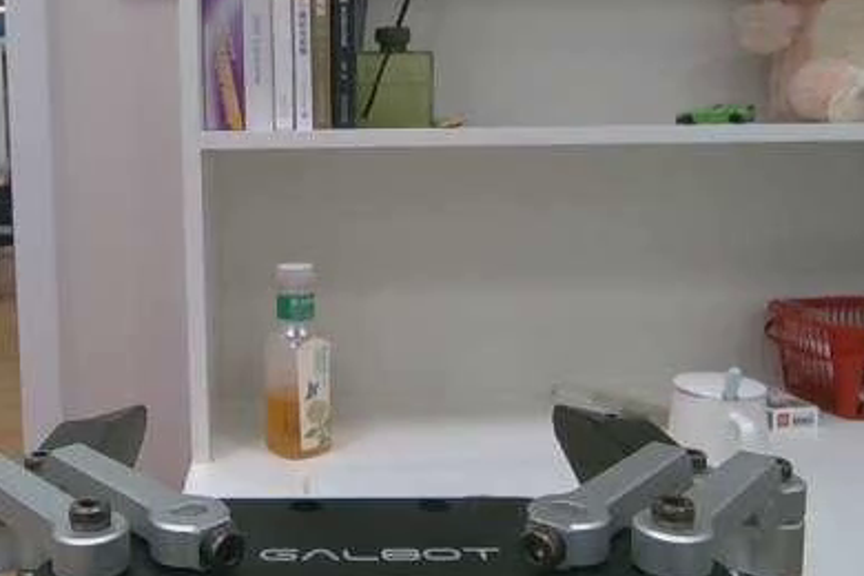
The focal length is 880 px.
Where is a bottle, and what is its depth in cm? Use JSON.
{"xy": [295, 355], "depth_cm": 89.8}
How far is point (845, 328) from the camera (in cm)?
98.5
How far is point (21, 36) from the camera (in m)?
1.073
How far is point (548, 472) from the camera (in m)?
0.864
